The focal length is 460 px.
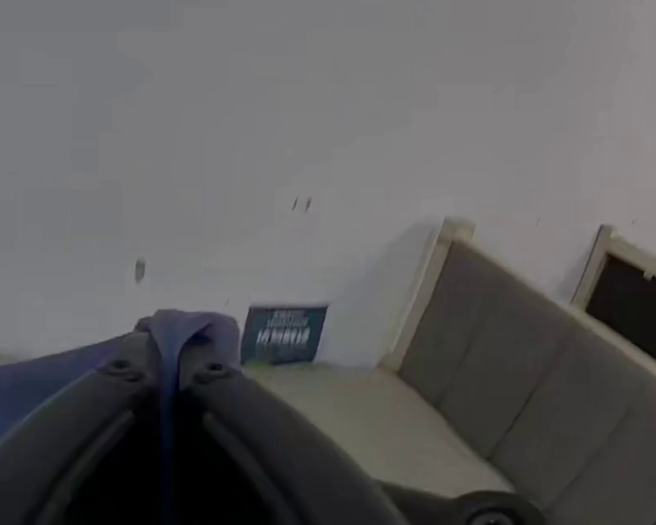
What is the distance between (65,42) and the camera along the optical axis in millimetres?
524

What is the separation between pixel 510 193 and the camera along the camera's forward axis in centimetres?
114.4

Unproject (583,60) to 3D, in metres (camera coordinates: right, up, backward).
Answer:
(0.741, 0.476, -1.106)

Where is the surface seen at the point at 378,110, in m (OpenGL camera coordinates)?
(0.101, 0.274, -0.835)

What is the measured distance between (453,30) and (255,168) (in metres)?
0.491

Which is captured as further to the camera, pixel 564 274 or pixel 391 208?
pixel 564 274

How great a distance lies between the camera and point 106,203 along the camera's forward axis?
67.1 centimetres

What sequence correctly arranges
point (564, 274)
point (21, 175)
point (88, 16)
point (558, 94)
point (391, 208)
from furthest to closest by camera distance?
point (564, 274)
point (558, 94)
point (391, 208)
point (21, 175)
point (88, 16)

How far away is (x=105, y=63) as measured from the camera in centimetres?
56.8

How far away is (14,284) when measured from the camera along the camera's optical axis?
0.660m

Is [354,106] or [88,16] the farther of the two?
[354,106]

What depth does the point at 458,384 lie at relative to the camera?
2.807ft

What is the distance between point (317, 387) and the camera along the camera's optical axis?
0.879 metres

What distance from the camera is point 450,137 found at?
0.955 meters

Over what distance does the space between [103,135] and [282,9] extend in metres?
0.352

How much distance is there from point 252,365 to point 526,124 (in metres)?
0.831

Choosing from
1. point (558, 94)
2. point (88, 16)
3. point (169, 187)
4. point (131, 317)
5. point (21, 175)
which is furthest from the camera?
point (558, 94)

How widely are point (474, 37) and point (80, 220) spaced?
84.7 centimetres

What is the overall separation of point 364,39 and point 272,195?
12.69 inches

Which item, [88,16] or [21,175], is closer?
[88,16]

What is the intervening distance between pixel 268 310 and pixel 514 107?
2.360 ft

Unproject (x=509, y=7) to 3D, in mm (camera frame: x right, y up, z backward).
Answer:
(443, 516, -898)

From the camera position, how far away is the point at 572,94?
1131mm
